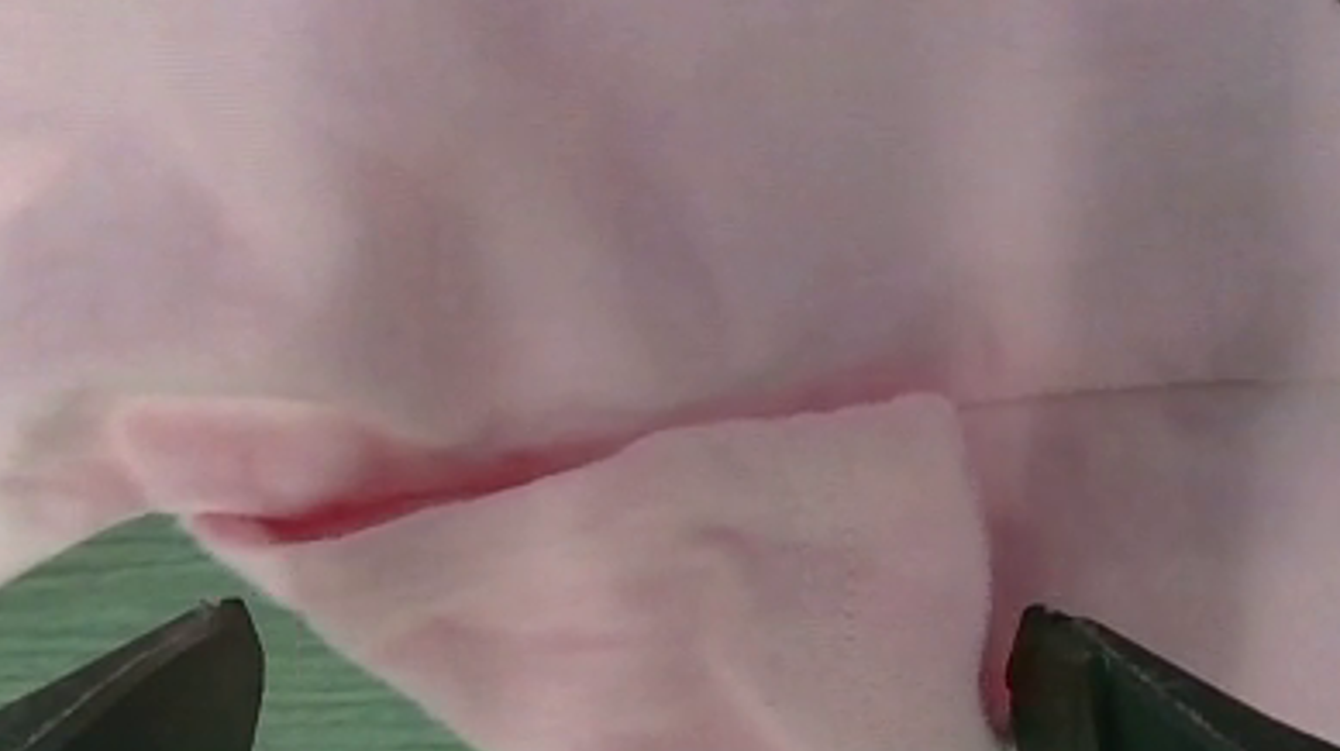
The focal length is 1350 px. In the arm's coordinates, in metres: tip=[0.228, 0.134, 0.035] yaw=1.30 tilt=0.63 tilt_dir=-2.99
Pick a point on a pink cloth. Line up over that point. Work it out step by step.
Pink cloth: pixel (697, 184)
Spot straight below the gripper: (683, 583)
Error right in the image ≈ -0.001 m
Error up in the image ≈ 0.048 m
Image right, in the arm's axes = (cos(yaw), sin(yaw)) = (cos(1.30), sin(1.30)) = (0.267, 0.964)
Image up, in the arm's axes = (-sin(yaw), cos(yaw)) = (-0.964, 0.267)
Move = error right × image right + error up × image up = -0.001 × (0.267, 0.964) + 0.048 × (-0.964, 0.267) = (-0.047, 0.012) m
Target = tip + move = (0.228, 0.134) + (-0.047, 0.012) = (0.181, 0.146) m
Length of the move = √((-0.047)² + 0.012²) = 0.049 m
Lined up to begin with (within 0.02 m)? 0.049 ≥ 0.02, so no
